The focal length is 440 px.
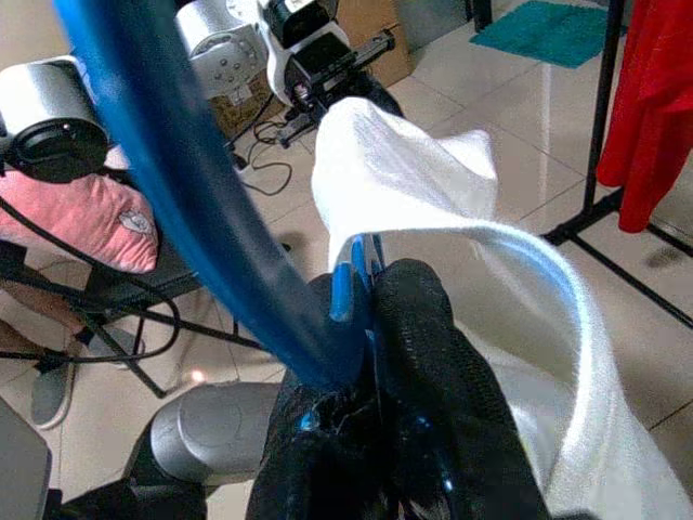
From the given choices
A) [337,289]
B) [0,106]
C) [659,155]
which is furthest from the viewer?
[659,155]

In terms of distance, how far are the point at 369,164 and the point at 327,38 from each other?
7.88 inches

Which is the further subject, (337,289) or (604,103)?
(604,103)

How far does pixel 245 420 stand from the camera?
0.376m

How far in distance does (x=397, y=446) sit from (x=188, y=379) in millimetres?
1135

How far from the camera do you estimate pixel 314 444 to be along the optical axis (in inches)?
2.26

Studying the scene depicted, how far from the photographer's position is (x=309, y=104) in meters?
0.305

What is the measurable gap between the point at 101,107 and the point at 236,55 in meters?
0.330

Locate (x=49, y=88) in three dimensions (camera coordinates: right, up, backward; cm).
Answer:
(-19.7, 11.0, -28.9)

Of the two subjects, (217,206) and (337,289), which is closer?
(217,206)

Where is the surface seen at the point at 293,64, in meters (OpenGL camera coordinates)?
(-0.036, 0.130, -0.300)

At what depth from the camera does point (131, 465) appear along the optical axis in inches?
13.95

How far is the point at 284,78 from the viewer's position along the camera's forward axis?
31.3cm

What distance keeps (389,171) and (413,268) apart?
62 millimetres

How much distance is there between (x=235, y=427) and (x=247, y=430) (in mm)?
11

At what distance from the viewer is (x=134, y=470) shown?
1.127 ft

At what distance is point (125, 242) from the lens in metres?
0.906

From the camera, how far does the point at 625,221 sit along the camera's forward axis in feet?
2.406

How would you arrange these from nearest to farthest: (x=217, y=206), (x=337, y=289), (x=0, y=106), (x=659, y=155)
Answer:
(x=217, y=206) < (x=337, y=289) < (x=0, y=106) < (x=659, y=155)

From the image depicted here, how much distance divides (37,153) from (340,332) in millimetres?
317

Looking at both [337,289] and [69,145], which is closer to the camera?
[337,289]

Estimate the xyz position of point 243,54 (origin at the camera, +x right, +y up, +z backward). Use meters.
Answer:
(-0.081, 0.155, -0.340)

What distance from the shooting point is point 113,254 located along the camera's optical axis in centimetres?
89.9
